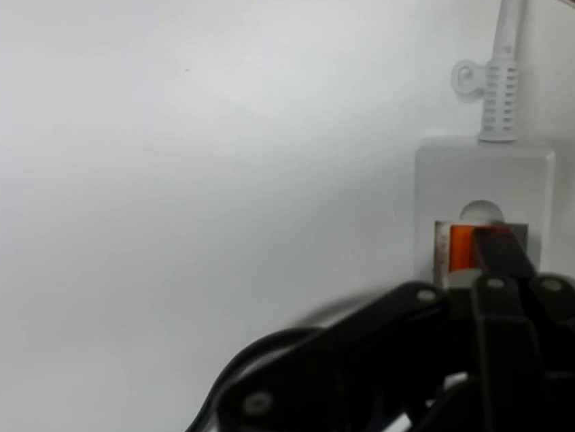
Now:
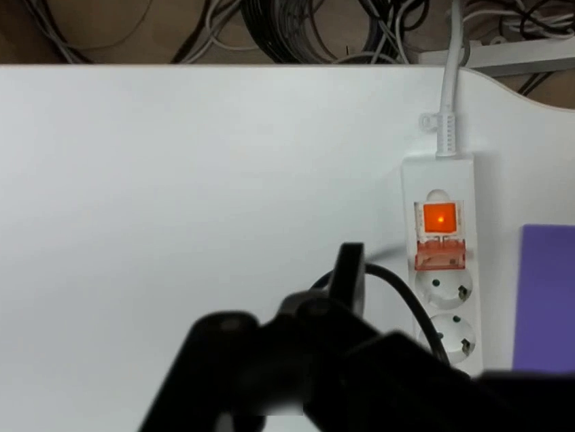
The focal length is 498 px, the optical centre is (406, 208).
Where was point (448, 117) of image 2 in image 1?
[509, 70]
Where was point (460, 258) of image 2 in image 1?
hidden
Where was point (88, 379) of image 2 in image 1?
out of view
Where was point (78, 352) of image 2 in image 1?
out of view
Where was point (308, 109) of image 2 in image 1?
[254, 41]
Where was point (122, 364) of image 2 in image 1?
out of view
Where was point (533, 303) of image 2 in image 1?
out of view
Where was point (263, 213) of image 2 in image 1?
[169, 216]
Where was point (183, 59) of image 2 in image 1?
hidden
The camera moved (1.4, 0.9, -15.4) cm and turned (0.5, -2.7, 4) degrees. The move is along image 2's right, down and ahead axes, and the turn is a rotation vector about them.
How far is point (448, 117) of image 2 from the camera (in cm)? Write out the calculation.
Same point in image 1: (509, 70)
Lens distortion: small
Corrected for the turn = (509, 70) rotated by (-0.5, 2.7, -4) degrees = (524, 66)
Disparity in x = 524 − 448 = 76 px
Pixels from centre = 524 − 406 = 118 px
Depth = (focal length × move right − pixels from centre × move ahead) / disparity = (498 × 1.4 − 118 × (-15.4)) / 76 = (697.2 − (-1817.2)) / 76 = 2514.4 / 76 = 33.1 cm
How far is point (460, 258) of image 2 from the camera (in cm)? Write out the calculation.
Same point in image 1: hidden, so can't triangulate
Estimated depth ≈ 33.3 cm
